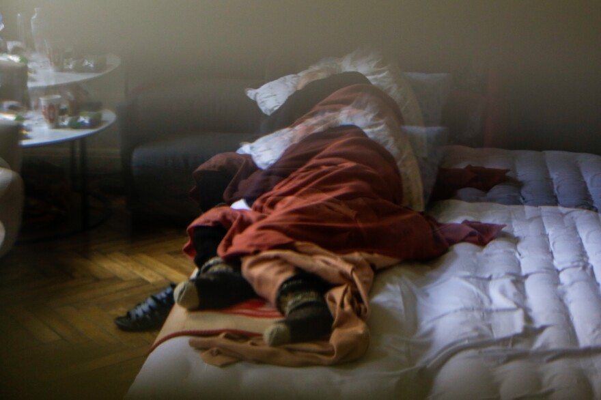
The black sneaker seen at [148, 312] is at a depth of 3.357 meters.
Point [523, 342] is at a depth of 3.168 meters.
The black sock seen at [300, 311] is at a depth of 3.214 meters.
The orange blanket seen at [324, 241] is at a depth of 3.398 meters.
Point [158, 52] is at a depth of 2.406 meters.
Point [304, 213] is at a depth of 3.457 meters.
